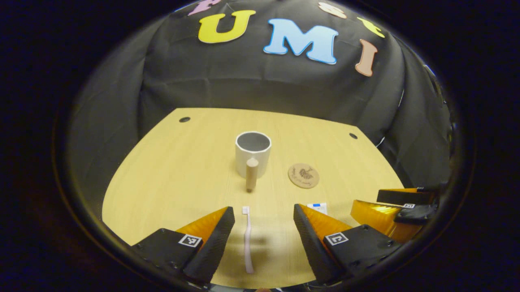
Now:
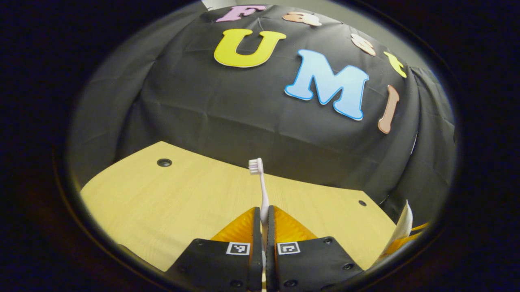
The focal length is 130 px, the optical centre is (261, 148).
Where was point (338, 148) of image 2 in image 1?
[315, 83]
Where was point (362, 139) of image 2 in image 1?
[342, 75]
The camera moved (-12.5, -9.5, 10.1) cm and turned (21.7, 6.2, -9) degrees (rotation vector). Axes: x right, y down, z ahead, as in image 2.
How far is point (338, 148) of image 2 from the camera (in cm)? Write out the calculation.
Match in image 1: (315, 83)
Lens distortion: too large to triangulate
Depth by eye ≈ 54.2 cm
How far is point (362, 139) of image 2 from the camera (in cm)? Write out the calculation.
Match in image 1: (342, 75)
Lens distortion: too large to triangulate
Depth by eye ≈ 52.7 cm
